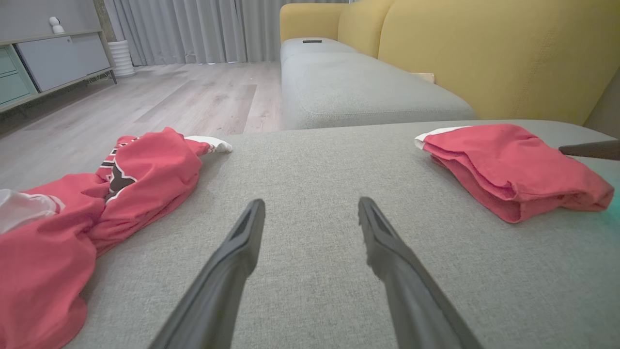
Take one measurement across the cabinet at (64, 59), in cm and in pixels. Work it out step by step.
Real size: about 33.0 cm
Edges: (57, 37), (71, 81)
Size in pixels = sqrt((71 - 57)^2 + (81 - 37)^2) = 46 px
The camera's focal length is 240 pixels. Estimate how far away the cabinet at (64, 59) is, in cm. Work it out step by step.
Depth = focal length * real size / size in pixels = 240 * 33.0 / 46 = 172.2 cm
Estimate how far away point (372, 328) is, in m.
0.170
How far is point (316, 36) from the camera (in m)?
2.586
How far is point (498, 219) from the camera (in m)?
0.244
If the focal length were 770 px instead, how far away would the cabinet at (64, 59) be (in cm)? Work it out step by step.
Depth = focal length * real size / size in pixels = 770 * 33.0 / 46 = 552.4 cm
